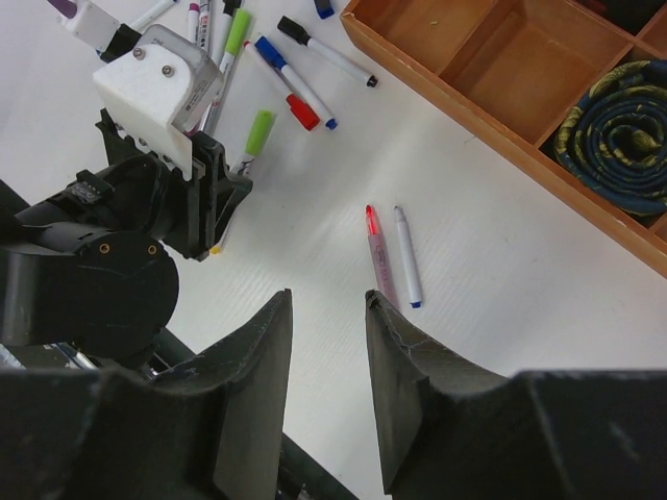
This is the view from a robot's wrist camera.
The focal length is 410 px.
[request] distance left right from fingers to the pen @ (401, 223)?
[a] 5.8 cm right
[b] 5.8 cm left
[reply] [a] 5.8 cm right
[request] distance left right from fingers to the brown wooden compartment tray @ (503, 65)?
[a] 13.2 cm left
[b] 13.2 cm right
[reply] [b] 13.2 cm right
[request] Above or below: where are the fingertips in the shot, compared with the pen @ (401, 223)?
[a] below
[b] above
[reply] [a] below
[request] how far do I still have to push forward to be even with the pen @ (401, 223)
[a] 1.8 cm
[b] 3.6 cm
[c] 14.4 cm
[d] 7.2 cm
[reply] [c] 14.4 cm
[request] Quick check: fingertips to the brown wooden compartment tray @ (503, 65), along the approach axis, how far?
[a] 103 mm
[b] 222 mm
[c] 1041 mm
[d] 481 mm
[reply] [b] 222 mm
